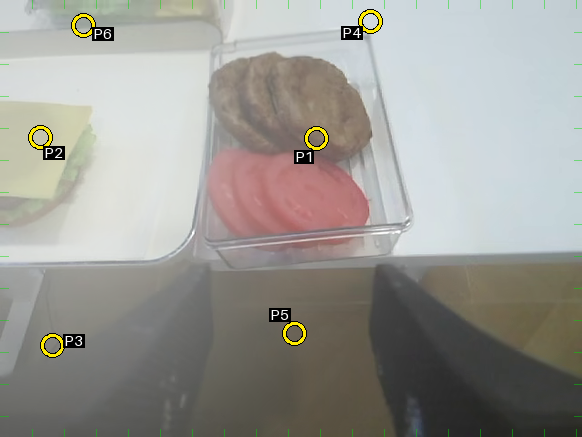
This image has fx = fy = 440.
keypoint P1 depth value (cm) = 31.9
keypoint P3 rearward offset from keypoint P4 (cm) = 68.9
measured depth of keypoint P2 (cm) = 34.0
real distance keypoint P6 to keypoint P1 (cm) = 28.1
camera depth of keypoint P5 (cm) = 114.1
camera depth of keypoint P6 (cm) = 43.7
